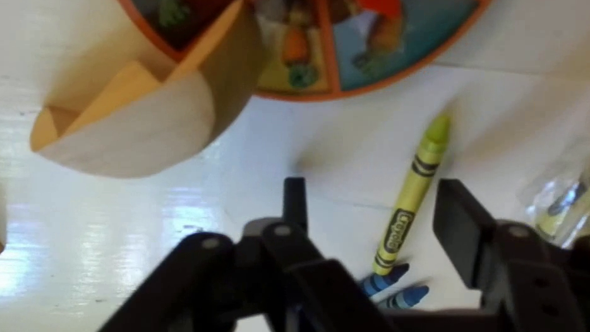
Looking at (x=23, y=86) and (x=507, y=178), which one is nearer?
(x=23, y=86)

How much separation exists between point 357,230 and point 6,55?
0.451ft

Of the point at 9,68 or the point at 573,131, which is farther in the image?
the point at 573,131

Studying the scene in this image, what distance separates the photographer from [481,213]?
13.9 centimetres

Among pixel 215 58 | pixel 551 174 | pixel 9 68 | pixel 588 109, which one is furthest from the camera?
pixel 551 174

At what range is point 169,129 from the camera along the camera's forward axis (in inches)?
4.45

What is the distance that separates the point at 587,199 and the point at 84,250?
0.205m

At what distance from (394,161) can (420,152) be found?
0.011 meters

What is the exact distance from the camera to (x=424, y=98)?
14.3 cm

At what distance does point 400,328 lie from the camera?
0.298ft

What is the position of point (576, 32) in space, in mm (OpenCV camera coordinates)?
(77, -37, 128)

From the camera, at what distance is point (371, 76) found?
0.132m

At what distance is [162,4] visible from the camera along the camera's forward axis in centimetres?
11.3

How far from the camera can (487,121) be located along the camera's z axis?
15.1 cm

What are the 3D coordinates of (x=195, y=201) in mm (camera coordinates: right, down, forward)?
(-38, 13, 175)

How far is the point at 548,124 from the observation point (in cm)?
15.4

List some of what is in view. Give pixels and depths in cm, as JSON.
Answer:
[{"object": "yellow-green crayon", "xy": [409, 197], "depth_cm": 17.0}, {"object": "round picture disc", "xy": [414, 55], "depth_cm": 12.7}]

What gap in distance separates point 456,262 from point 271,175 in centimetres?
6.8
